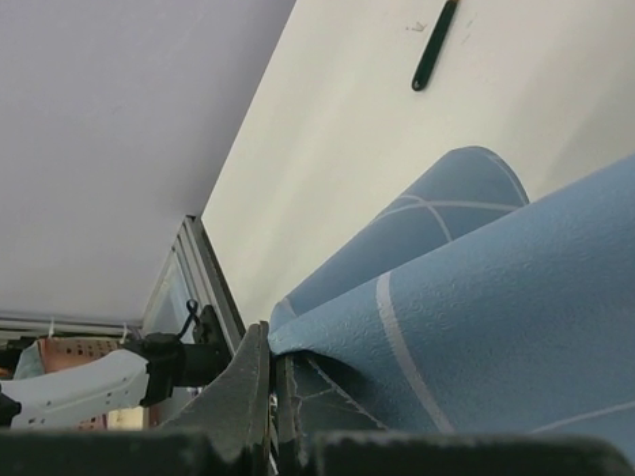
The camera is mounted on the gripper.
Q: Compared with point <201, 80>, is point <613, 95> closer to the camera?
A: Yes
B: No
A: A: Yes
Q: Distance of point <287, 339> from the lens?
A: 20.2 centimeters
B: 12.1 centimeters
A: B: 12.1 centimeters
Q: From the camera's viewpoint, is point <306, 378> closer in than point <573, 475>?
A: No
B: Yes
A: A: No
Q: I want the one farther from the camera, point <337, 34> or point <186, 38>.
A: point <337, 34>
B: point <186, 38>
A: B: point <186, 38>
